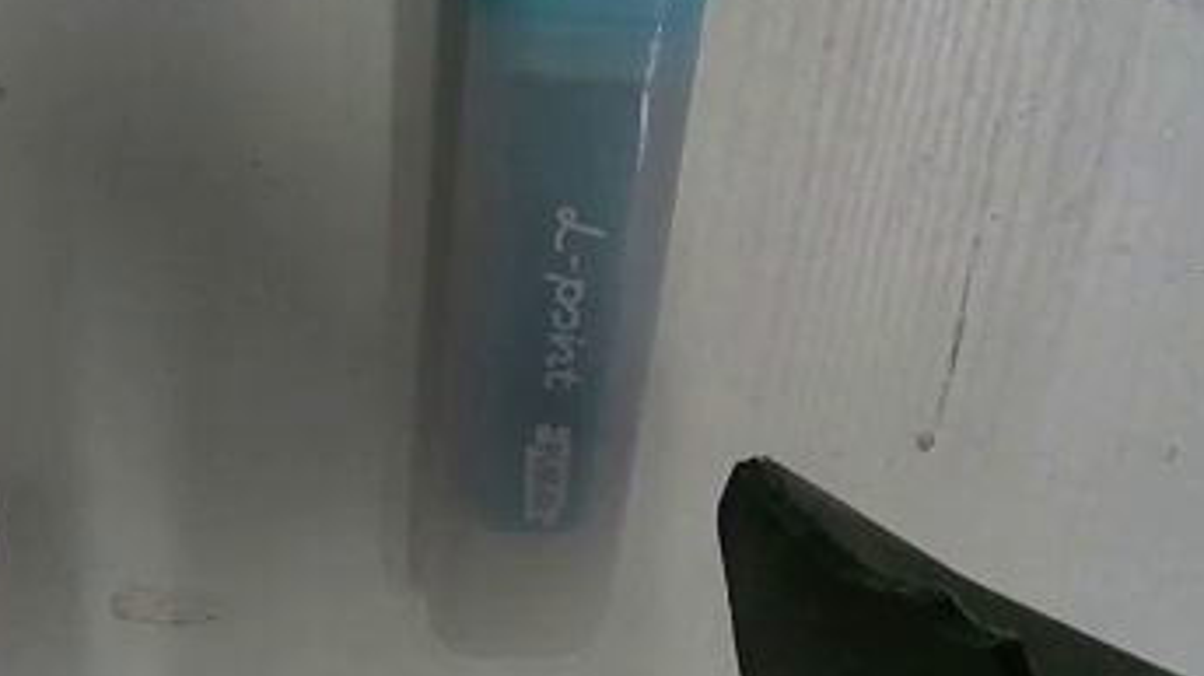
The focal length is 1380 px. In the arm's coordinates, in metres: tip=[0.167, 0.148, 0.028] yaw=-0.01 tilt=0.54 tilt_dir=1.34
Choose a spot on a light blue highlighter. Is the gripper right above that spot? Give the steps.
Light blue highlighter: pixel (589, 68)
Spot straight below the gripper: (333, 419)
Offset right in the image ~ 0.026 m
Offset up in the image ~ 0.044 m
Image right, in the arm's axes = (cos(yaw), sin(yaw)) = (cos(-0.01), sin(-0.01)) = (1.000, -0.010)
Image up, in the arm's axes = (-sin(yaw), cos(yaw)) = (0.010, 1.000)
Move = offset right * image right + offset up * image up = 0.026 * (1.000, -0.010) + 0.044 * (0.010, 1.000) = (0.026, 0.044) m
Goal = tip + move = (0.167, 0.148) + (0.026, 0.044) = (0.193, 0.192) m
Distance to move = sqrt(0.026**2 + 0.044**2) = 0.051 m
Lined up (within 0.02 m)? 0.051 >= 0.02, so no
